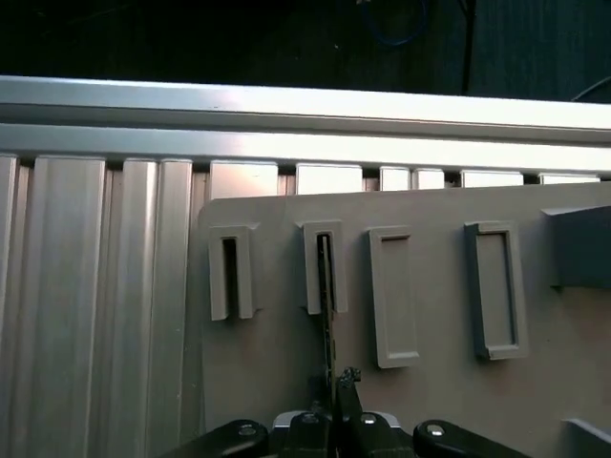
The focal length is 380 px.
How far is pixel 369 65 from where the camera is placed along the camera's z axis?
103.3cm

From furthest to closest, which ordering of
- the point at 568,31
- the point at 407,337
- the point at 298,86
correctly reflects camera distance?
the point at 568,31 > the point at 298,86 > the point at 407,337

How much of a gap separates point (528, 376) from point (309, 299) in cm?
10.7

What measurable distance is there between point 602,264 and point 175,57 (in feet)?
3.565

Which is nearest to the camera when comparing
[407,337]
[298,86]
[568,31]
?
[407,337]

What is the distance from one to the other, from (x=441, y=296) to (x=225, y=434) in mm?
110

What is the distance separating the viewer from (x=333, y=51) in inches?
40.61

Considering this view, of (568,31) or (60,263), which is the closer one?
(60,263)

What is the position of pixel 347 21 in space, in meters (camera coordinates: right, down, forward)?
(0.122, -0.591, 1.042)

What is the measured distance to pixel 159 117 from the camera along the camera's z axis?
0.175 metres

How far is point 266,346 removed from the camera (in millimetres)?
164

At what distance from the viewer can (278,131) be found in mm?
180

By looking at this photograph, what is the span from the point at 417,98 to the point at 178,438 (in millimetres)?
191

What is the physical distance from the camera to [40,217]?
168 mm

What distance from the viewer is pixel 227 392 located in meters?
0.162

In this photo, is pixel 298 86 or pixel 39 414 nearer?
pixel 39 414

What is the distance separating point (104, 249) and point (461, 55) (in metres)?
1.149

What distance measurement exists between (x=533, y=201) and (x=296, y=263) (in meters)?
0.115

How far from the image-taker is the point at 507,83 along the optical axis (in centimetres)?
105.5

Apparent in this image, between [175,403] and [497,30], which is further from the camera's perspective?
[497,30]

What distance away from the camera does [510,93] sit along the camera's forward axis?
1053 millimetres

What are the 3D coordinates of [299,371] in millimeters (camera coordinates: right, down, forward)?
(-2, 60, 164)

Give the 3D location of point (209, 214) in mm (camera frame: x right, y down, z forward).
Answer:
(-42, -9, 169)
